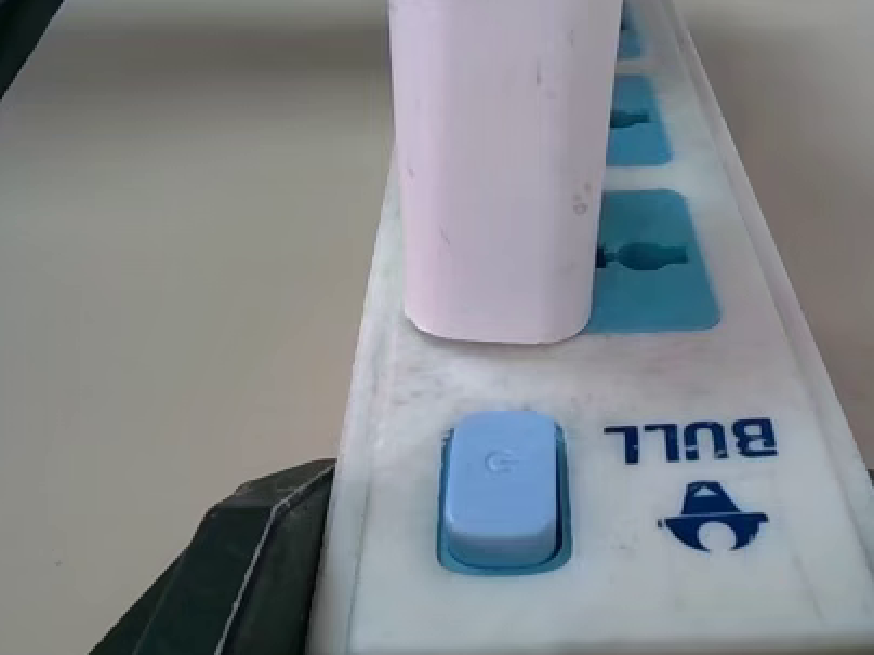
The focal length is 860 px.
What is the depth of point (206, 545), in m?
0.07
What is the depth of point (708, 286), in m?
0.11
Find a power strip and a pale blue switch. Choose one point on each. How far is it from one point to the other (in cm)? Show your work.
Power strip: pixel (725, 606), depth ≈ 7.5 cm
Pale blue switch: pixel (500, 502), depth ≈ 8.0 cm
Difference in the image plane ≈ 2.2 cm
Depth difference = 8.0 − 7.5 = 0.5 cm
Straight-line distance = √(difference in the image plane² + depth difference²) = √(2.2² + 0.5²) = 2.3 cm
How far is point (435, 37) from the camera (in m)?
0.08
